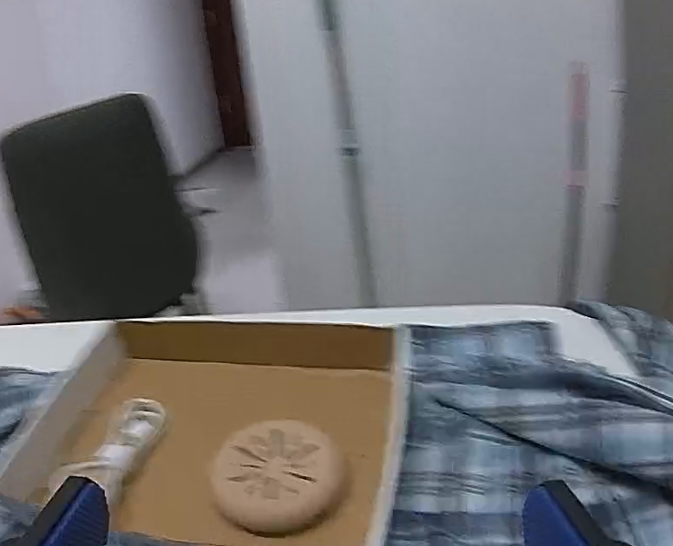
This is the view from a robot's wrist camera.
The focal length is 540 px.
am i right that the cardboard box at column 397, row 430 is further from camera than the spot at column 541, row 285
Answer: no
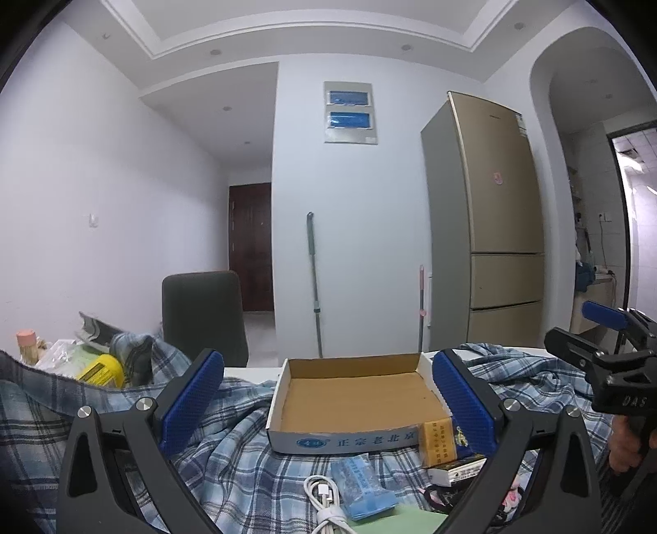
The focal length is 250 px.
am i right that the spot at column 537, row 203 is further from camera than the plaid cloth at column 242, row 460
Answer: yes
